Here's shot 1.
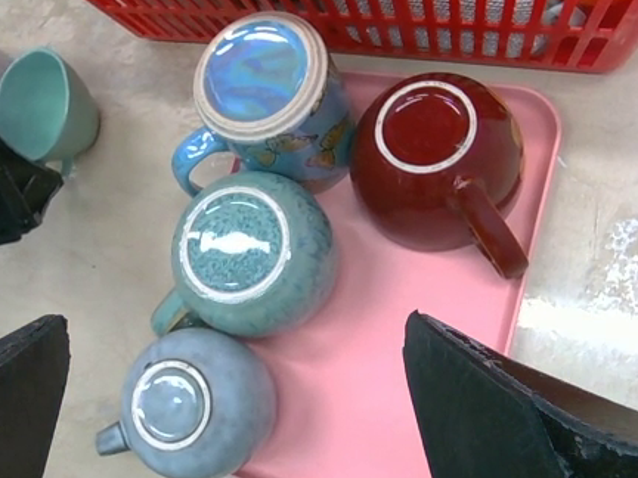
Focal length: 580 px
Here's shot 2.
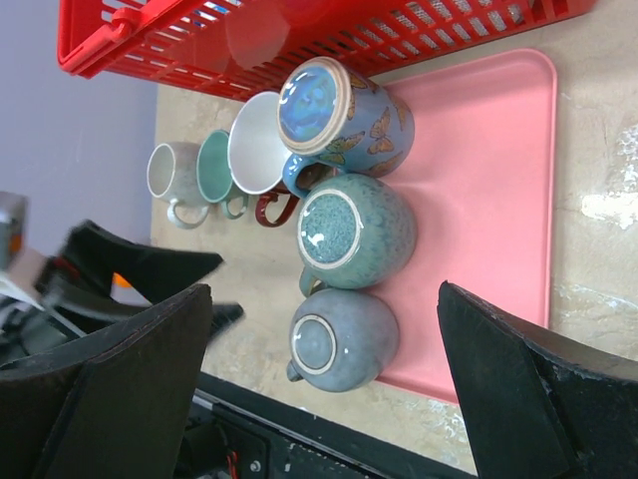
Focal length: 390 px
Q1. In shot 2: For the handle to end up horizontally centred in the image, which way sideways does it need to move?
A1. right

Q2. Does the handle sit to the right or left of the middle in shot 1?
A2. right

